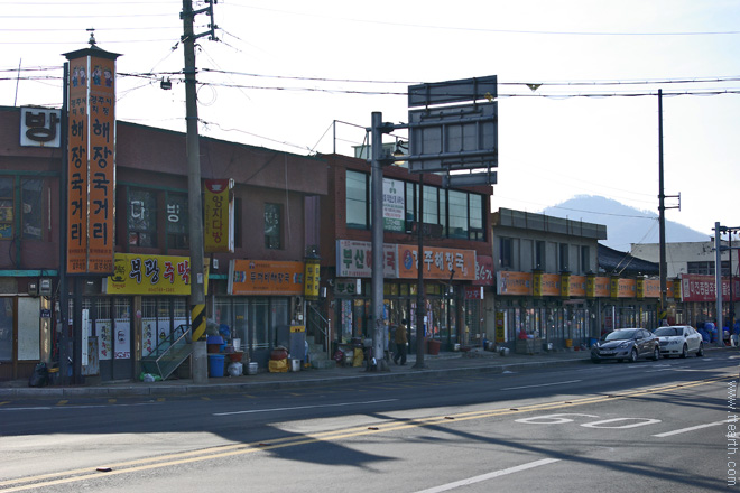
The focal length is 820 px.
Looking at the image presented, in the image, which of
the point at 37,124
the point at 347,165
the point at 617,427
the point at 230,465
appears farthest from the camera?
the point at 347,165

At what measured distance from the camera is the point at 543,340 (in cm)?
4397

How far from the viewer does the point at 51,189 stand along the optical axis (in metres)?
22.4

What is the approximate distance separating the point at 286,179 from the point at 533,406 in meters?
14.5

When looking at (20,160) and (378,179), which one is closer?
(20,160)

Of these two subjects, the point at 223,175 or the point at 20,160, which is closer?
the point at 20,160

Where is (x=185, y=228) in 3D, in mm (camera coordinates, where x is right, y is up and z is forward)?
(-5851, 587, 25875)

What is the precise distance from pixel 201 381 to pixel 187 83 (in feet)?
27.1

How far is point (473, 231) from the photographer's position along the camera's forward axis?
39594 millimetres

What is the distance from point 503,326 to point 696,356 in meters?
9.57

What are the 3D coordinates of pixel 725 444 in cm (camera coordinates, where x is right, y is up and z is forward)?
(503, -280, 1152)

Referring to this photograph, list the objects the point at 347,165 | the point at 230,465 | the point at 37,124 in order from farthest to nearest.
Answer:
the point at 347,165 → the point at 37,124 → the point at 230,465

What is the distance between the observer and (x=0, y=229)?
22.1 m

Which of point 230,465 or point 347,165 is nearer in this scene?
point 230,465

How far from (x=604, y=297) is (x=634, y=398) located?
3404 centimetres

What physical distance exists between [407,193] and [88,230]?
16229 mm

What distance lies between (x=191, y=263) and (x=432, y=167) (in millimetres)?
7411

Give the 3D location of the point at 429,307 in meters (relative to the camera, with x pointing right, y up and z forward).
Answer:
(2.70, -2.75, 36.69)

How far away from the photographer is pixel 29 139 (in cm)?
2181

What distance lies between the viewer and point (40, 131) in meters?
21.9

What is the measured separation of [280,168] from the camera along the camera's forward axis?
28.2 m

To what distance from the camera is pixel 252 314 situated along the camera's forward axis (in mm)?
28016

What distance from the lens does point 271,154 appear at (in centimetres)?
2792
